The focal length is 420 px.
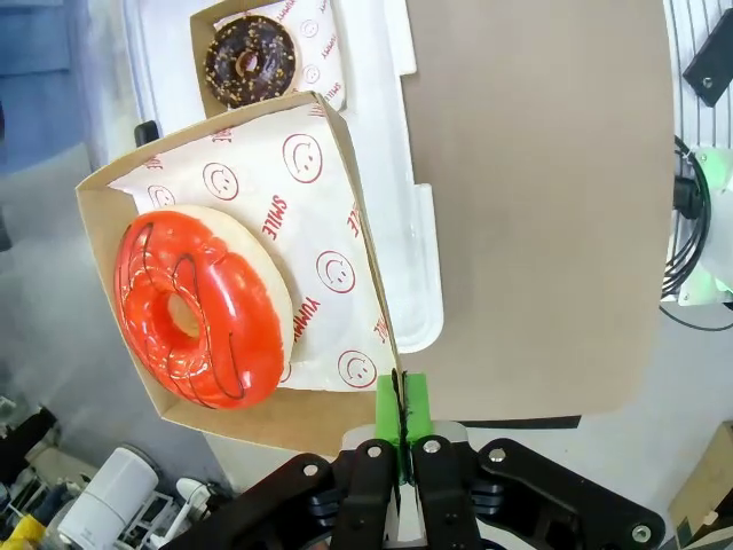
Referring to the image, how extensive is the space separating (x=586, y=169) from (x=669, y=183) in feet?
0.308

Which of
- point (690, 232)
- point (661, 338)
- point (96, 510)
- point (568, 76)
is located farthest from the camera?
point (96, 510)

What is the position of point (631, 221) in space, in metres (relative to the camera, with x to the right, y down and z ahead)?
(0.265, -0.058, 0.352)

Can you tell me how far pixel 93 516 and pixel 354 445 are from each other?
2.900m

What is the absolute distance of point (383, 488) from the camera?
88 millimetres

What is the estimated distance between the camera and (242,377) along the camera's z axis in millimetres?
149

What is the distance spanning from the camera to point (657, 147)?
31.3 centimetres

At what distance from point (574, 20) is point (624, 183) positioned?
0.162 metres

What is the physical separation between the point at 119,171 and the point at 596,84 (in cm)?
37.3

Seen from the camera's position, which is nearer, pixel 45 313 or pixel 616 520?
pixel 616 520

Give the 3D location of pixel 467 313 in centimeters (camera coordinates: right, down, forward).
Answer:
(11.0, 3.6, 43.6)

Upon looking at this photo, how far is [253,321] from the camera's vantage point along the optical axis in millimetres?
140

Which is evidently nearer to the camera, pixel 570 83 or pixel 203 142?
pixel 203 142

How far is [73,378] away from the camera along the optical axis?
2279mm

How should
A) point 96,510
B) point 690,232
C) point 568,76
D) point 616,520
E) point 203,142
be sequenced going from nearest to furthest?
point 616,520, point 203,142, point 568,76, point 690,232, point 96,510

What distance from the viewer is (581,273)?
387mm

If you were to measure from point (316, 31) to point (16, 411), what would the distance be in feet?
15.231

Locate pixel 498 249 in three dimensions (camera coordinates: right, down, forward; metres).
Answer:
(0.132, -0.031, 0.397)

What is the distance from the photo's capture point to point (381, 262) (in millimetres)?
427

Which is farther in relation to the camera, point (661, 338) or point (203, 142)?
point (661, 338)

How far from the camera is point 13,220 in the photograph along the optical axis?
177.1 centimetres

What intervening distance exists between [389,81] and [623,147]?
0.745 feet

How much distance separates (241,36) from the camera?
325 millimetres
